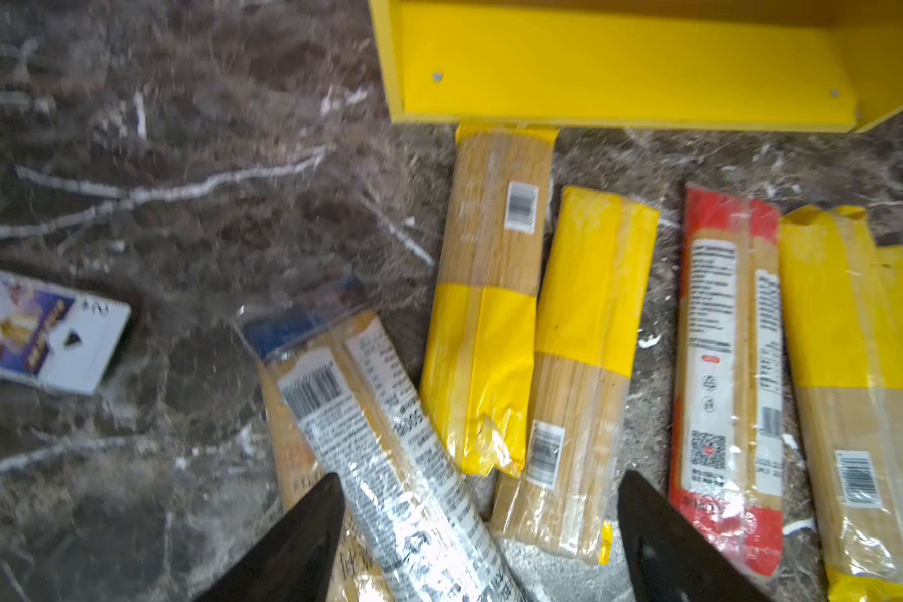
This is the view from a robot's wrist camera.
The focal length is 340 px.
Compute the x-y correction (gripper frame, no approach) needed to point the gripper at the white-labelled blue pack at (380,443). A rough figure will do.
You'd move 0.06 meters left and 0.08 meters down.
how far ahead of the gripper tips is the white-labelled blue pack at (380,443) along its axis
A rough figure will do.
0.08 meters ahead.
